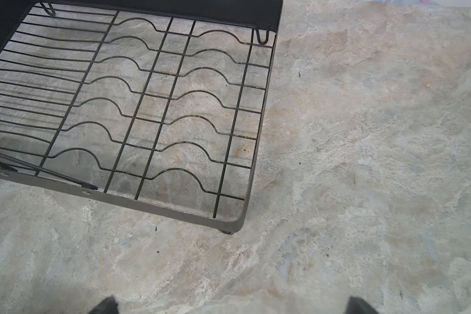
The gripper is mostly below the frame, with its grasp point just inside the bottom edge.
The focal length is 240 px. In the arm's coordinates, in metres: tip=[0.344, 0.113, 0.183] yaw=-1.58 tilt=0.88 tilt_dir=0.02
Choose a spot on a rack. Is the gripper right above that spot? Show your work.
Rack: pixel (109, 106)
Where the gripper would land: (236, 295)
Offset right in the picture ≈ -0.169 m
Offset up in the picture ≈ 0.219 m
Picture right, in the arm's axes = (cos(yaw), sin(yaw)) = (cos(-1.58), sin(-1.58)) = (-0.009, -1.000)
Picture up, in the arm's axes = (-sin(yaw), cos(yaw)) = (1.000, -0.009)
Move = offset right * picture right + offset up * picture up = -0.169 * (-0.009, -1.000) + 0.219 * (1.000, -0.009) = (0.221, 0.167) m
Target = tip + move = (0.344, 0.113) + (0.221, 0.167) = (0.565, 0.280) m
Length of the move = sqrt(0.221^2 + 0.167^2) = 0.277 m
Lined up (within 0.02 m)? 0.277 >= 0.02, so no
